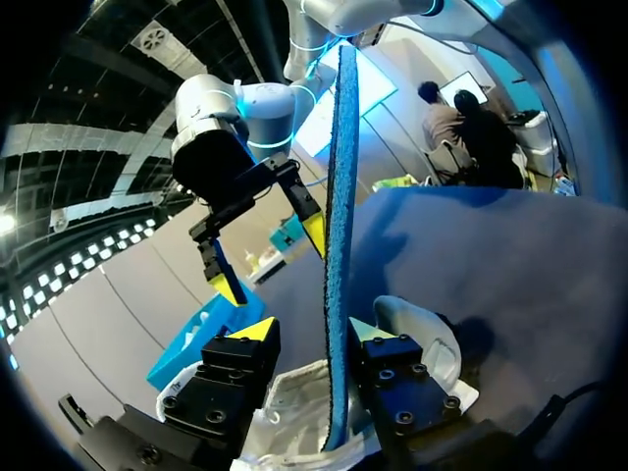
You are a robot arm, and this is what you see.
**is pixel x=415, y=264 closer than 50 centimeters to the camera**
Yes.

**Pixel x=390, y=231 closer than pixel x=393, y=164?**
Yes.

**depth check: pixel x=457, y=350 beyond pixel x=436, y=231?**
No.

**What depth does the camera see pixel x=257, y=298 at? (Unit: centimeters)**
Roughly 68 centimeters.

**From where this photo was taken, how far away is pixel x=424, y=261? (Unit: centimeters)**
Roughly 30 centimeters.

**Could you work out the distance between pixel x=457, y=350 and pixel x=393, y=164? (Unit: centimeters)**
Roughly 213 centimeters.

